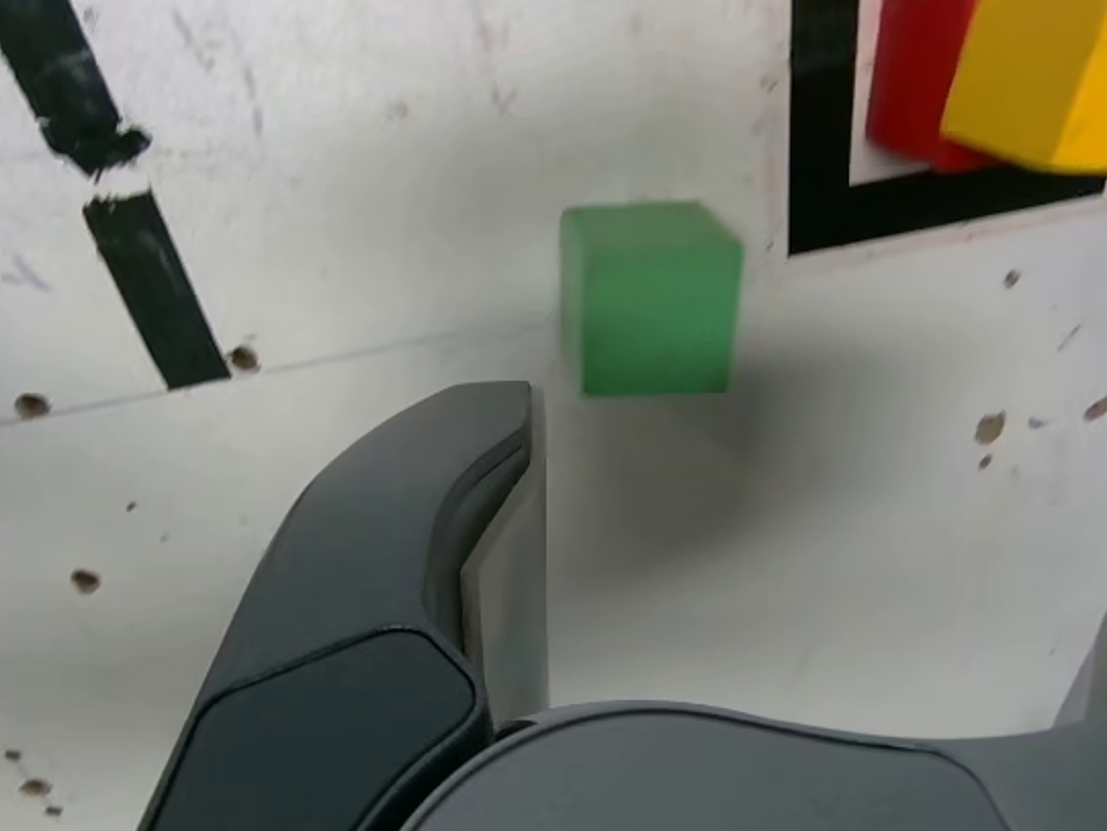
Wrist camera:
Q: Determine the distance from the short black strip near [127, 226] to the green cube near [651, 271]. (Unit: inches)
A: 5.4 inches
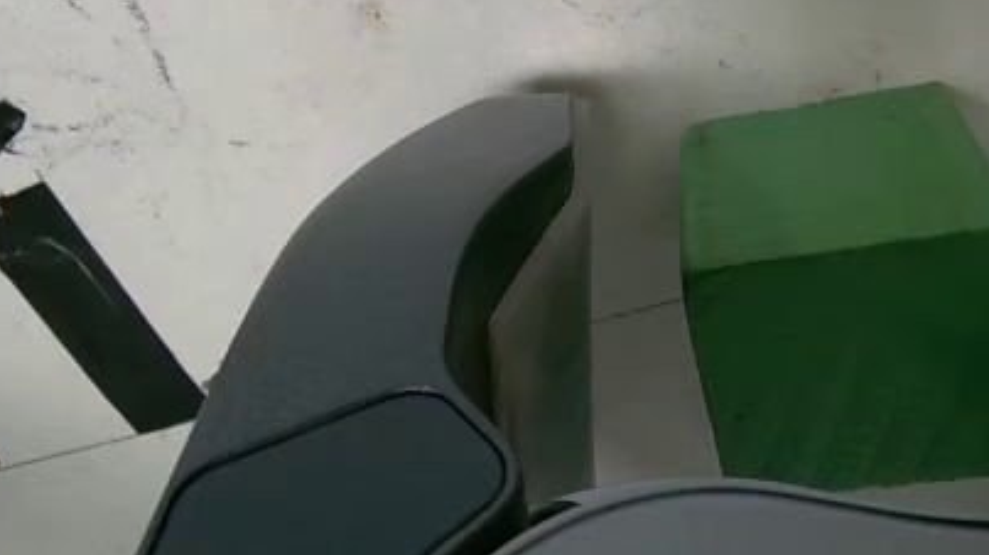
Q: Determine the distance from the green cube near [852, 244] to the short black strip near [30, 236]. (Unit: inches)
A: 5.6 inches
